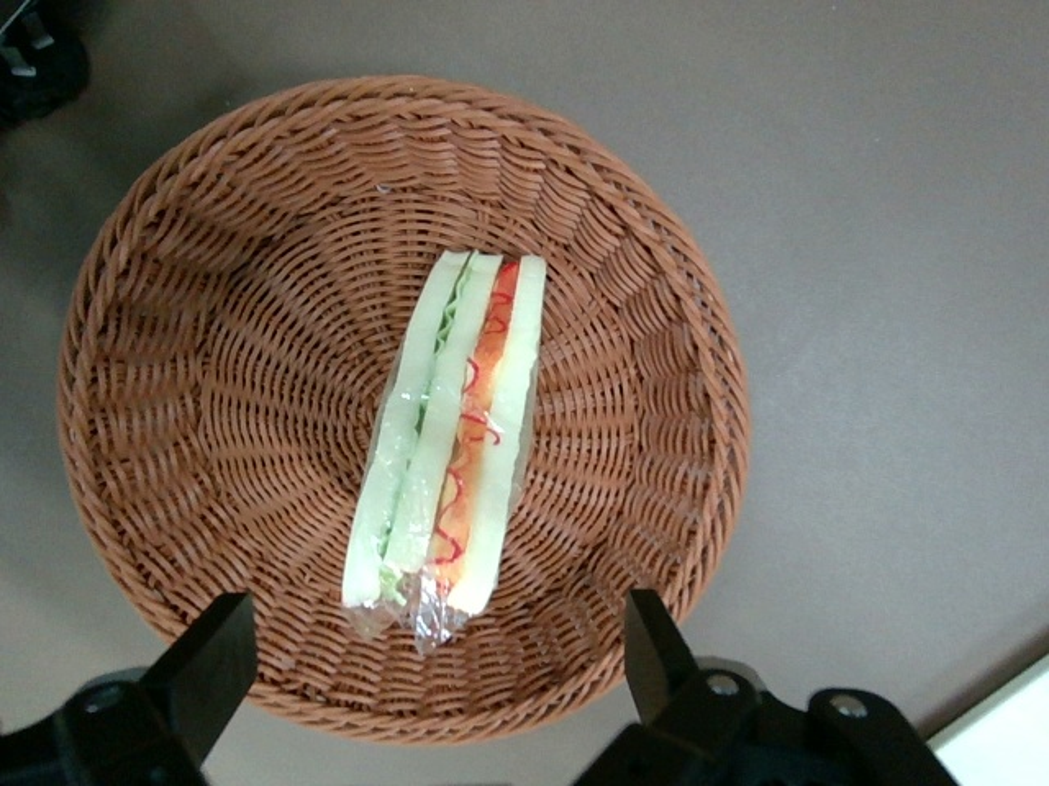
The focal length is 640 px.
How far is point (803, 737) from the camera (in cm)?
10.2
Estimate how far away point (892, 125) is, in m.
0.29
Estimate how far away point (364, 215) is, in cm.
28.8
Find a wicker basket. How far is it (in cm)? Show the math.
Position in the image: (182, 328)
Edges: (58, 410), (748, 410)
Size in the image = 748 − 58 = 690 px
True size ≈ 29.1 cm
Distance = focal length × true size ÷ size in the image = 640 × 29.1 ÷ 690 = 27.0 cm
